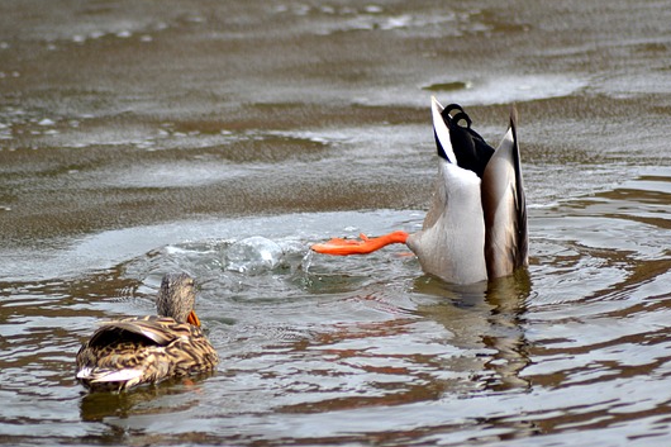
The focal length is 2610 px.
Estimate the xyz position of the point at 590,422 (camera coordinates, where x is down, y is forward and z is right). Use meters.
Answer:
(0.71, 9.35, 0.92)

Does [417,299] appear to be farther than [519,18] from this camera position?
No

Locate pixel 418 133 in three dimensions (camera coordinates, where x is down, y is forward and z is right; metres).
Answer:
(-0.67, 19.49, 0.62)

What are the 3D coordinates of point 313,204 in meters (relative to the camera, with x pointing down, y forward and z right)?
(-0.12, 16.50, -0.14)

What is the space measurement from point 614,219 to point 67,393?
5.28 m

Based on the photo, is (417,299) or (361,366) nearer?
(361,366)

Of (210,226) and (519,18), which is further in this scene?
(519,18)

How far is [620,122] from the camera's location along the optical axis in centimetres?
1916

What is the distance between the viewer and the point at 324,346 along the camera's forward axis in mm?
11465

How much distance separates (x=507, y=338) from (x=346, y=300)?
5.20 ft

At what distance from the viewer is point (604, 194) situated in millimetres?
16057

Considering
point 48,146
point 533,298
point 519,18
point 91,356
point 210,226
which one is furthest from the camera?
point 519,18

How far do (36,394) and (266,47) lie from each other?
14271 millimetres

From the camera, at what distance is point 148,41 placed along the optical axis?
25.3m

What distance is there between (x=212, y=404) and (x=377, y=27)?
50.8 ft

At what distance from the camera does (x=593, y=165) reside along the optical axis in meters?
17.4

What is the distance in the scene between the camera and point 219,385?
1070 centimetres

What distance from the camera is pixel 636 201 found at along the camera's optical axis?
51.3 feet

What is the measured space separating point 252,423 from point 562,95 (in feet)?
37.1

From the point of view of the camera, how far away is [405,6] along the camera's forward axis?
26.7m

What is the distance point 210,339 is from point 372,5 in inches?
601

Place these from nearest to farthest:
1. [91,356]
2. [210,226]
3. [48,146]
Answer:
[91,356]
[210,226]
[48,146]

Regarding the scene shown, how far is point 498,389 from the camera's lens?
10.2 meters
